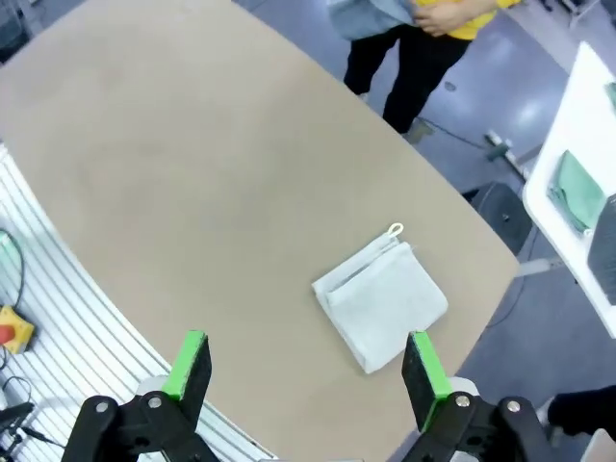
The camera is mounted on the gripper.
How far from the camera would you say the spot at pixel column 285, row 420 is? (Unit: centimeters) Roughly 50.8 centimeters.
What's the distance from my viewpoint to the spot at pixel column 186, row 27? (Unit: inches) Roughly 25.0 inches.
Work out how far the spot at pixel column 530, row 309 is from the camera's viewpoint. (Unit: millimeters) Roughly 1663 millimeters.
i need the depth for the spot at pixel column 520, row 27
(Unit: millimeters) Roughly 2319 millimeters.
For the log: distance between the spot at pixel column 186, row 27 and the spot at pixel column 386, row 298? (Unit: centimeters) Roughly 69.3 centimeters.
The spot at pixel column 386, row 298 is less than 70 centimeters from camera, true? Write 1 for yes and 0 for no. 1
